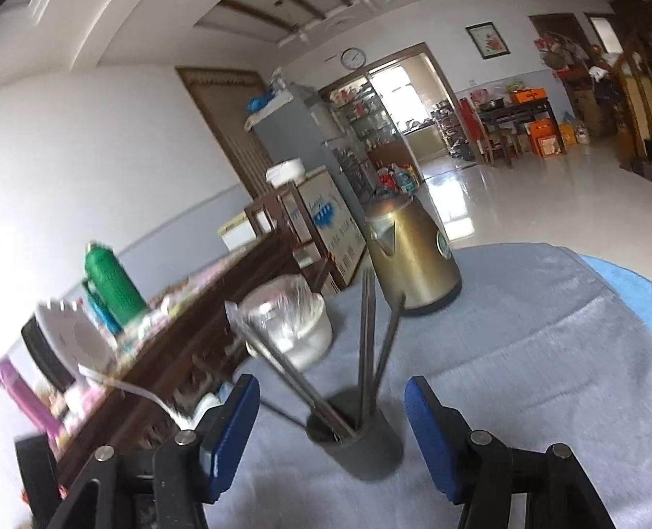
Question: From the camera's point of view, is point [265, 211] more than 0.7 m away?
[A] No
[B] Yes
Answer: [B] Yes

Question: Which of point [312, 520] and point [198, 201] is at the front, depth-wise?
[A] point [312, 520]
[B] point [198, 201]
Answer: [A] point [312, 520]

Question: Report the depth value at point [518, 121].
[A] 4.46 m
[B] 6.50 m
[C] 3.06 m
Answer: [C] 3.06 m

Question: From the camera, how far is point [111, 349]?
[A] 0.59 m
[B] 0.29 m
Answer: [A] 0.59 m

